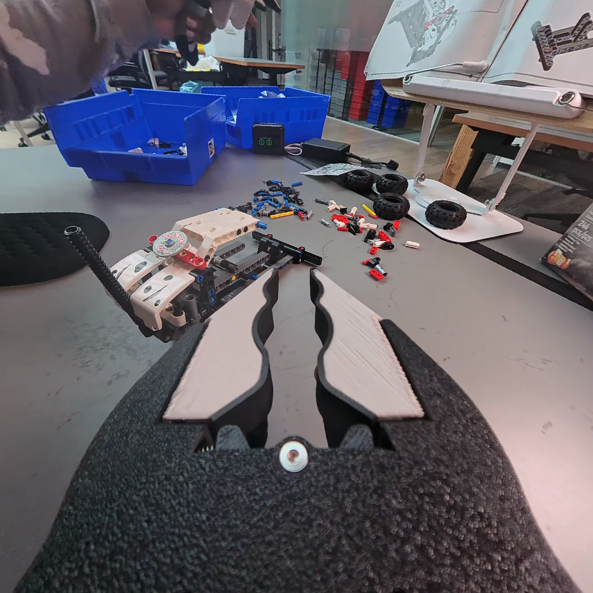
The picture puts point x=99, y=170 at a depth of 0.424 m.
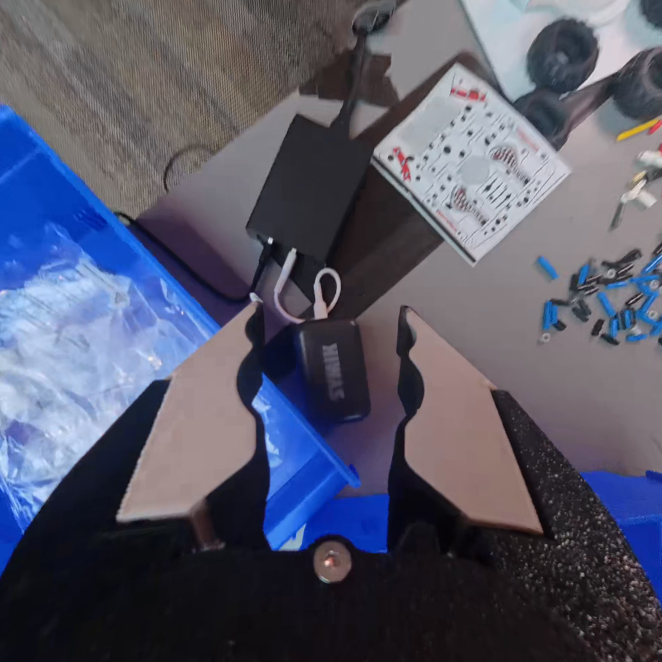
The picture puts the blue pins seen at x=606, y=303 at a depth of 0.307 m.
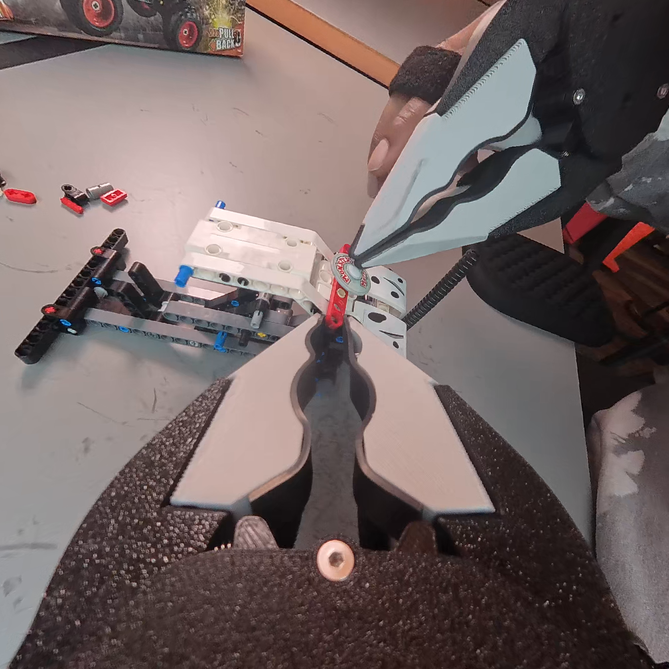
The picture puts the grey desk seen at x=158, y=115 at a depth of 0.321 m.
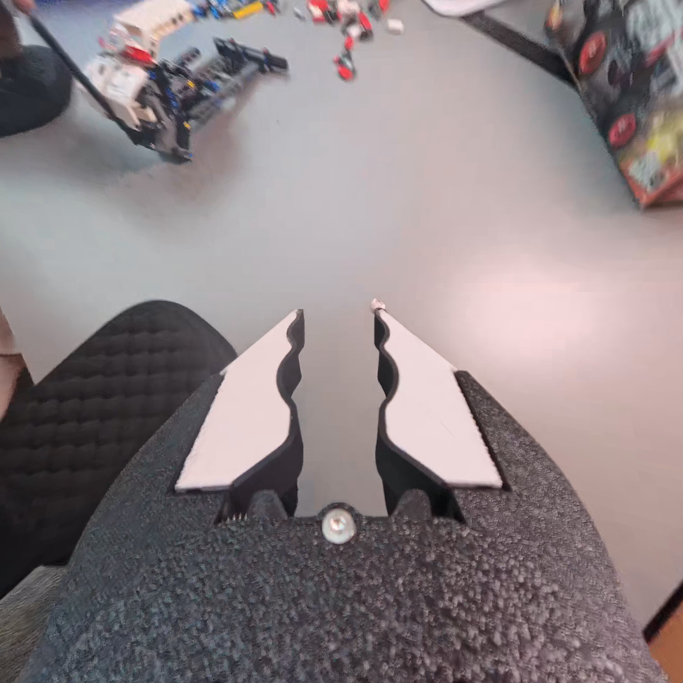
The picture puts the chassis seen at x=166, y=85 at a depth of 0.248 m.
